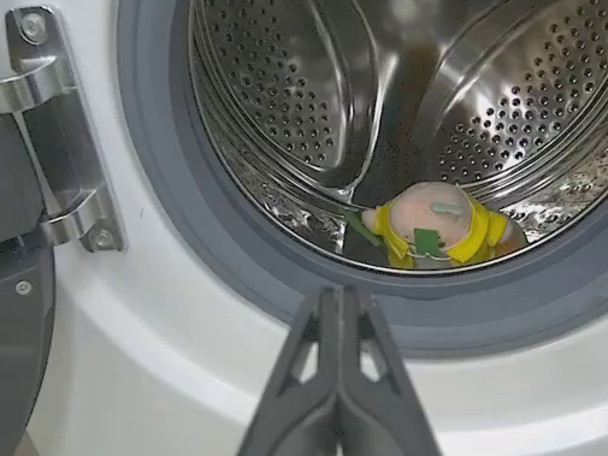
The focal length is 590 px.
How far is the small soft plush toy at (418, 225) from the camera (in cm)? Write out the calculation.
Physical size ≈ 14.0 cm
Endpoints: (365, 225), (517, 225)
Size in pixels = 517 - 365 = 152 px
Depth = focal length × physical size / size in pixels = 590 × 14.0 / 152 = 54.3 cm
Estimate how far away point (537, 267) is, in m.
0.417
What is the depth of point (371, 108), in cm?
64.8
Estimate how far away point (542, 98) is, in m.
0.635
